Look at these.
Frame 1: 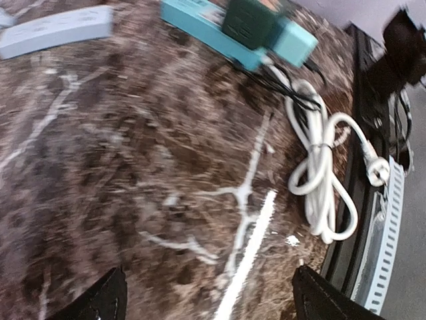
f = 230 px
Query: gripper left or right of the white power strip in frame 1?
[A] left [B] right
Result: B
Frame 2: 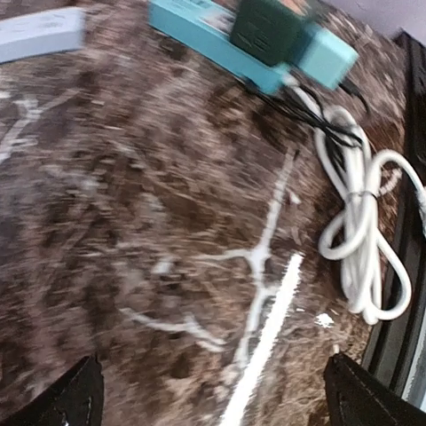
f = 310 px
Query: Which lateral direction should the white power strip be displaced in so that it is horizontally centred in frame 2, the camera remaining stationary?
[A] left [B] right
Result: B
